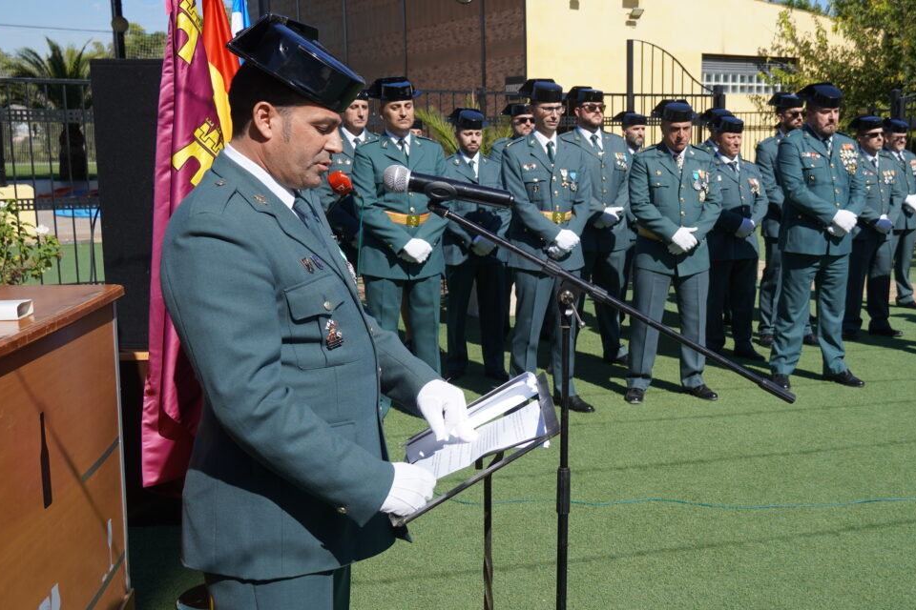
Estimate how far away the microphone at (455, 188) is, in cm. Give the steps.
Edge pixels: (382, 175), (513, 202)
Actual span across the line of sight ≈ 32.8 cm
Span in the image = √((513 − 382)² + (202 − 175)²) = 134 px
Focal length ≈ 960 px
Depth = focal length × actual span ÷ span in the image = 960 × 32.8 ÷ 134 = 235.0 cm
